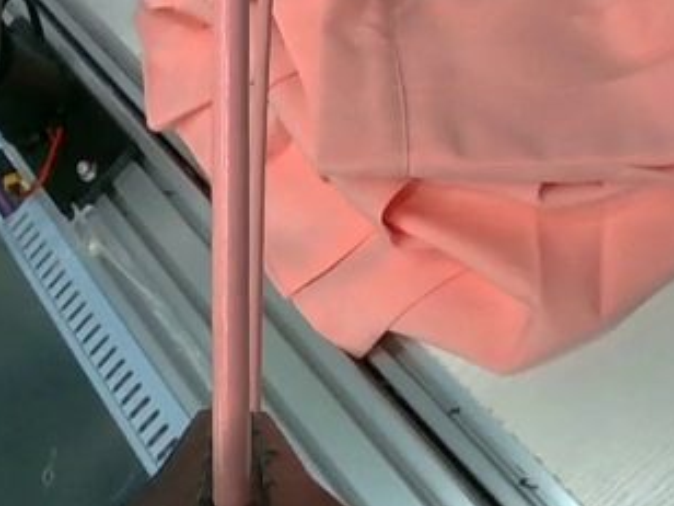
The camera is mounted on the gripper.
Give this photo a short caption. Pink fabric on a workbench
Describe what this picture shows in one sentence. A crumpled salmon-pink cloth lies on a pale surface and hangs over a metal rail, with long pinkish rods in the foreground and a slotted grey strip and some wiring at the left.
please estimate depth for the point at (349, 349)
Report lengths in cm. 44 centimeters
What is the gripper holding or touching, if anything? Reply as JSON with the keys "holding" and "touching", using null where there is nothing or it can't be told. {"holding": null, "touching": null}
Tell me: the point at (40, 86) or the point at (602, 384), which is nearer the camera? The point at (602, 384)
Estimate the camera's range to the point at pixel (517, 64). Report lengths in cm. 39 centimeters
Based on this photo, what's the distance between the point at pixel (517, 64) and the point at (394, 351)? Report lengths in cm. 15 centimeters
